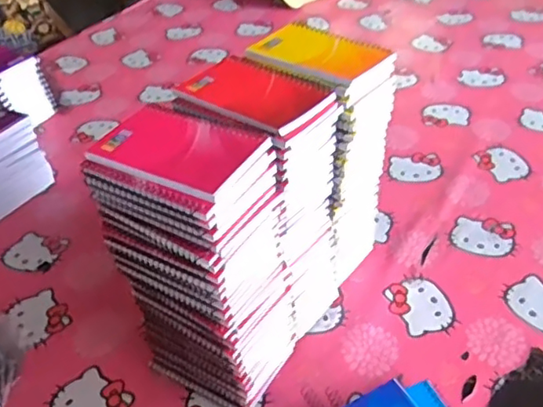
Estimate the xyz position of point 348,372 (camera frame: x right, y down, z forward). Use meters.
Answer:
(0.083, 0.185, 0.652)

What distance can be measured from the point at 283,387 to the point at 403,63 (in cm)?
77.1

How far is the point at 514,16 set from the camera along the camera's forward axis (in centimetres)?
137.1

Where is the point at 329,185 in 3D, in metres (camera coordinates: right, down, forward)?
(0.060, -0.019, 0.619)

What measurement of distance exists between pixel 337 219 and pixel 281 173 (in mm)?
165

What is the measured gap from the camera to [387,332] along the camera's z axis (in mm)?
690

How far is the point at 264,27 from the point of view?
137.7 centimetres

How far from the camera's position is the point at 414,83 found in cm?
113.8

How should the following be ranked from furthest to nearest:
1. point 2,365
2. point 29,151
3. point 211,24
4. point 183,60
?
1. point 211,24
2. point 183,60
3. point 29,151
4. point 2,365

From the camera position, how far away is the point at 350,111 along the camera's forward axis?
569 millimetres

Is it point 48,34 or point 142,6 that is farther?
point 48,34

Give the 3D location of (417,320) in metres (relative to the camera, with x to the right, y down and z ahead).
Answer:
(0.172, 0.137, 0.703)

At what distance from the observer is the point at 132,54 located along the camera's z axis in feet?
4.318

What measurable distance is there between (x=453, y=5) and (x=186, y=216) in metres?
1.202

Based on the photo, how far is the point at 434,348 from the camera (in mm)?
671

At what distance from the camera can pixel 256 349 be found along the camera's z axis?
58.4cm

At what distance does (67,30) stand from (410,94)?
2055mm

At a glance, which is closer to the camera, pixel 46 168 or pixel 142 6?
pixel 46 168

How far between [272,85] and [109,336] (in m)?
0.370

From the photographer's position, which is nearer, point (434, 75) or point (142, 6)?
point (434, 75)

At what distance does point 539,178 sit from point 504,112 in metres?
0.189

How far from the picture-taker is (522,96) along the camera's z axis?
109.0 cm

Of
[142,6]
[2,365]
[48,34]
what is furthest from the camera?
[48,34]
